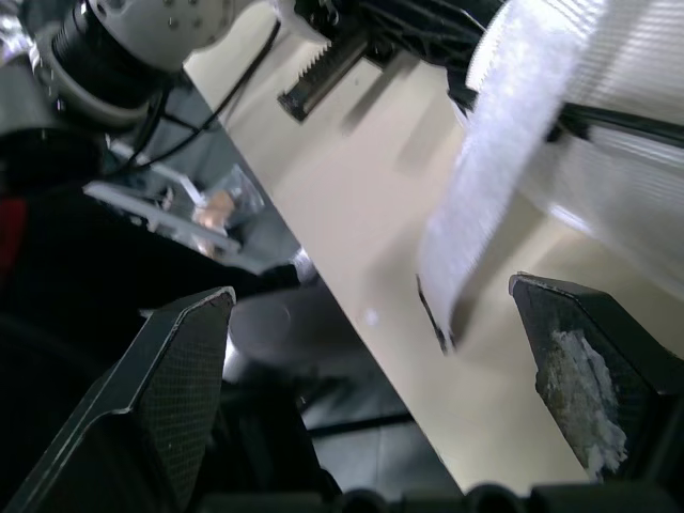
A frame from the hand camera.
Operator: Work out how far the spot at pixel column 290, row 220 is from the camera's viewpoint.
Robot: 21.6 cm
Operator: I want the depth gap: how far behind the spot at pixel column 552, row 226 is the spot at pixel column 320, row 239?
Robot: 6.8 cm
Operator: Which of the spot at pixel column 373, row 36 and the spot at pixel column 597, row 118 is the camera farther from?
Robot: the spot at pixel column 373, row 36
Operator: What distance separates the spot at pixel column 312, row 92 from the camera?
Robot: 15.9 cm
